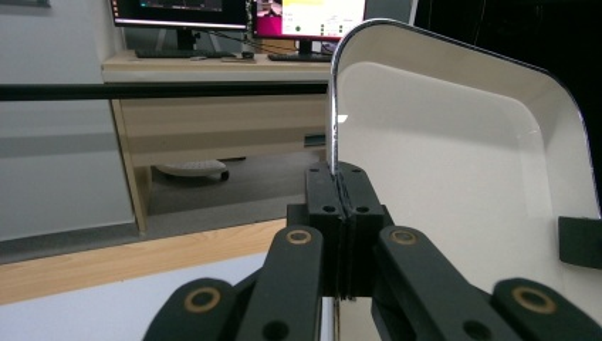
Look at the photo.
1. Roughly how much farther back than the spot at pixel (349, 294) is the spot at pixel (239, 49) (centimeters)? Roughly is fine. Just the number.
160
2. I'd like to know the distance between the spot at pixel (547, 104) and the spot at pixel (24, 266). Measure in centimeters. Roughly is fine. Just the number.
55
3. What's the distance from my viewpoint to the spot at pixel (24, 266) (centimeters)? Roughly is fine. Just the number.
37
